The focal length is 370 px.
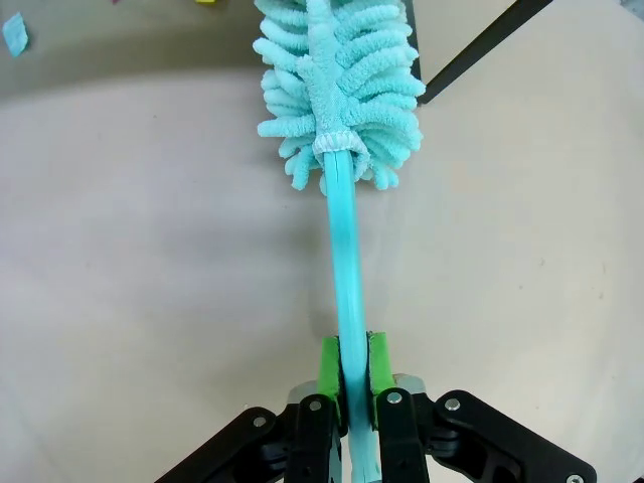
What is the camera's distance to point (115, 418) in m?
0.185

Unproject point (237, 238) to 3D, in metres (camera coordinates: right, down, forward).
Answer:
(-0.049, -0.005, 0.198)

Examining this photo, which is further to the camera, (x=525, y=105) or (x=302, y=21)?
(x=525, y=105)

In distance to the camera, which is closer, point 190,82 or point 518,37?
point 190,82

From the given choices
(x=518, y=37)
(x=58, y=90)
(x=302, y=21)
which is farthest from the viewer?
(x=518, y=37)

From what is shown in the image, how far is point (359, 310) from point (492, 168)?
6.36 inches

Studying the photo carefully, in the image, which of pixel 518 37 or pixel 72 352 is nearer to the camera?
pixel 72 352

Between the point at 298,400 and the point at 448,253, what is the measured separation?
0.485 feet

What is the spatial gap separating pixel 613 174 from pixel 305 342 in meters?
0.299

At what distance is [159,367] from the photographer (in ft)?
0.624

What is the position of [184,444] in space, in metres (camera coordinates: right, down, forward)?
(-0.089, 0.122, 0.193)

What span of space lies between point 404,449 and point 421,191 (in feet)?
0.540

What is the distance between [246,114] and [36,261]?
0.159 meters

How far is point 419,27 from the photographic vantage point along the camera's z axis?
214mm

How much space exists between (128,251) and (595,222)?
1.124 ft

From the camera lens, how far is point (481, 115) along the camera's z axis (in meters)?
0.224

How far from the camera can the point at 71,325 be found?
18.0cm

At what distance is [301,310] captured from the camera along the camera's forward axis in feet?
0.671

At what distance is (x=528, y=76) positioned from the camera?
0.763 ft

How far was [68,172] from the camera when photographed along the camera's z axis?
7.03 inches

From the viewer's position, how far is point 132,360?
0.614 feet

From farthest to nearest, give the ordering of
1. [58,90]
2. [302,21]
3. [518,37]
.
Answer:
[518,37], [58,90], [302,21]

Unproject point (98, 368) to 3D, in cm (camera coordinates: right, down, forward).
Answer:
(-13.9, 7.3, 18.3)
